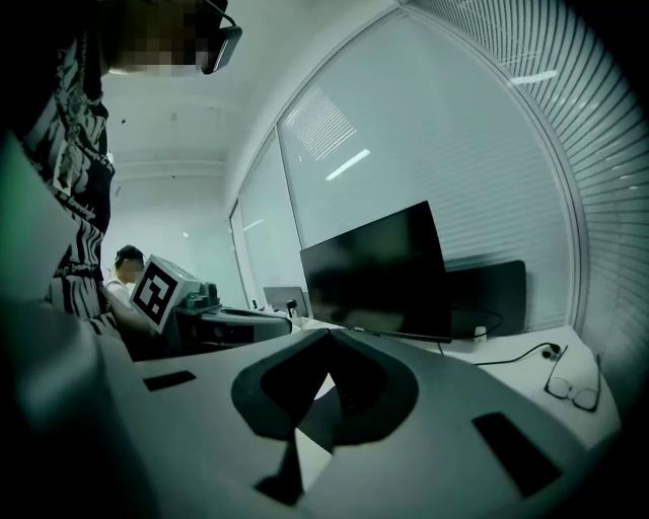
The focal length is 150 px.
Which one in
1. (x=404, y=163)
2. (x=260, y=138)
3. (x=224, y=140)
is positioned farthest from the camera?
(x=224, y=140)

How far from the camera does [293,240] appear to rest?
3.706 ft

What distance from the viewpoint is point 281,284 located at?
1408 mm

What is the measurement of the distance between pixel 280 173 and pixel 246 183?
101.7cm

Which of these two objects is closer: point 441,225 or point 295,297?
point 441,225

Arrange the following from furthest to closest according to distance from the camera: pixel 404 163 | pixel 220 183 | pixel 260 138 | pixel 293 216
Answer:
pixel 220 183 > pixel 260 138 > pixel 293 216 > pixel 404 163

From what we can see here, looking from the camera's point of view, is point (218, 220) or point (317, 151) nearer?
point (317, 151)

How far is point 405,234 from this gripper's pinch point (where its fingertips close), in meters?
0.36

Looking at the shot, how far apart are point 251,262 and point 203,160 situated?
2684 mm

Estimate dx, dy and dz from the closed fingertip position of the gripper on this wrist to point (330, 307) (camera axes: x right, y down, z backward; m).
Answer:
(0.021, 0.187, -0.546)

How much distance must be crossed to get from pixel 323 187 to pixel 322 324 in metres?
0.83

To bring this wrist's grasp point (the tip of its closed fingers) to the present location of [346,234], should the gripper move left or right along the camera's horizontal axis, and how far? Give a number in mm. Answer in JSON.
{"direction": "right", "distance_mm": 76}

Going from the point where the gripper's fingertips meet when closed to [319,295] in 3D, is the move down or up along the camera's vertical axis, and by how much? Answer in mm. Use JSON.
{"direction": "down", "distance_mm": 145}

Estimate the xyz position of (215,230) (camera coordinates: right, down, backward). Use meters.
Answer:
(-2.282, -0.468, -2.716)

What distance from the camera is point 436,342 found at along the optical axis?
321 mm

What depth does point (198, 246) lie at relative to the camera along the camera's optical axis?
8.123 ft

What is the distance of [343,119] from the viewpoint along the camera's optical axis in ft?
2.17

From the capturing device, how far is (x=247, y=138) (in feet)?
5.54

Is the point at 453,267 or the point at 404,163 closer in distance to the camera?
the point at 453,267

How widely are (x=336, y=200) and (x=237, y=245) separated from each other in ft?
8.53

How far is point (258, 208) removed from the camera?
5.276 ft

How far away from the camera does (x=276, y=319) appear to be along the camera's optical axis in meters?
0.17

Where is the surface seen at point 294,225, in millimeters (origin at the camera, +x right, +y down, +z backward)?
(-235, -203, -1088)

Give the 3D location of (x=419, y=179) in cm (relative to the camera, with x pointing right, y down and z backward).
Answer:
(34.0, -27.1, -48.1)

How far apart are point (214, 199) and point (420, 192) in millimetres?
3700

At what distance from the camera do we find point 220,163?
2740 millimetres

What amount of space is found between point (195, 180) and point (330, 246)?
148.30 inches
